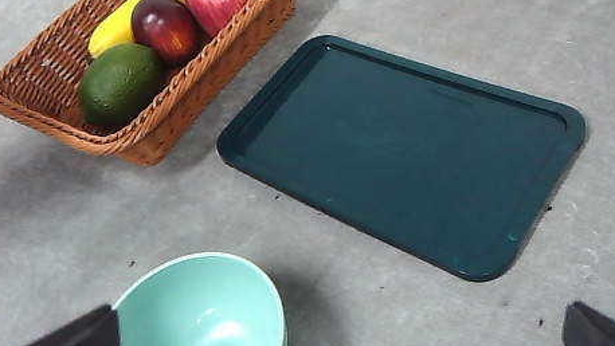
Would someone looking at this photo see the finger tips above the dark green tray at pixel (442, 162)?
no

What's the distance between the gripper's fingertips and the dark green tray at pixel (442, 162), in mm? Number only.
346

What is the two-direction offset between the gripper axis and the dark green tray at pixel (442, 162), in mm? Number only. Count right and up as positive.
(77, -83)

